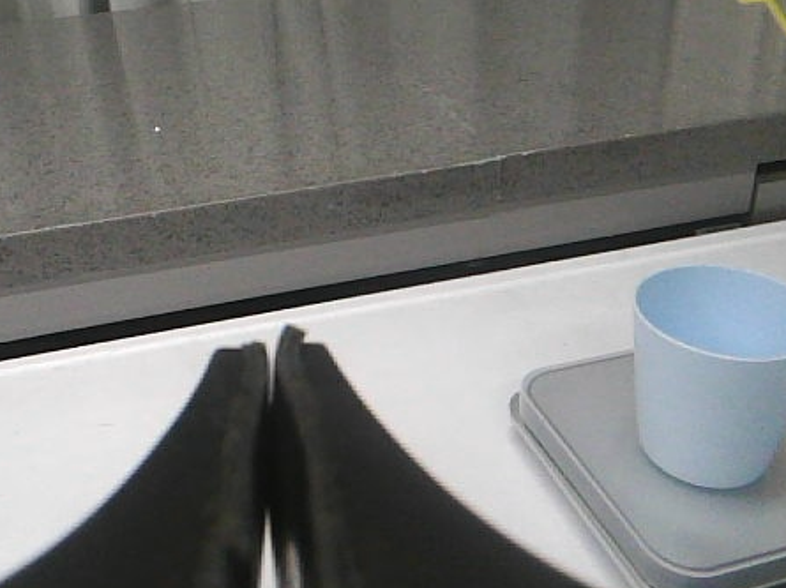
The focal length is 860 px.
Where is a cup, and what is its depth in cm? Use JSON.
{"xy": [728, 338], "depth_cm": 42.0}
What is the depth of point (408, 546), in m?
0.07
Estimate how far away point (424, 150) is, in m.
0.63
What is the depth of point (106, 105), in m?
0.79
